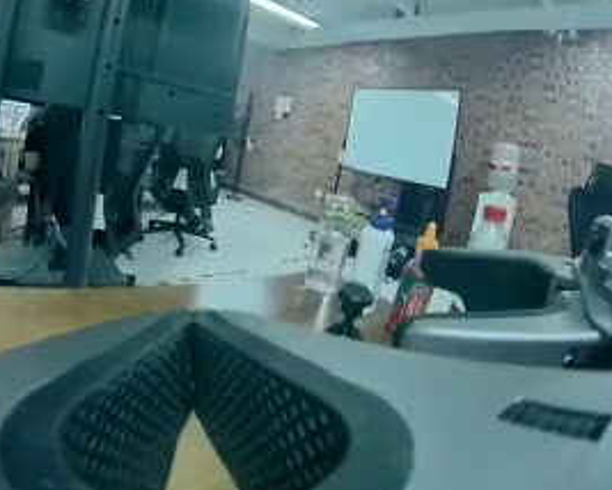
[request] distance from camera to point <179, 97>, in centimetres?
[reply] 79.1 cm.
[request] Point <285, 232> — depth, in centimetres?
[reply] 434.9 cm.
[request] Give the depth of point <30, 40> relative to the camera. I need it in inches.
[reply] 18.2 in.
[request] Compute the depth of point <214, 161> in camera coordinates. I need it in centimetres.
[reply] 279.4 cm.
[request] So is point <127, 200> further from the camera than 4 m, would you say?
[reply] No.
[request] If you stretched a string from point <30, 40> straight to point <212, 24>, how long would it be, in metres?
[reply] 0.518 m.
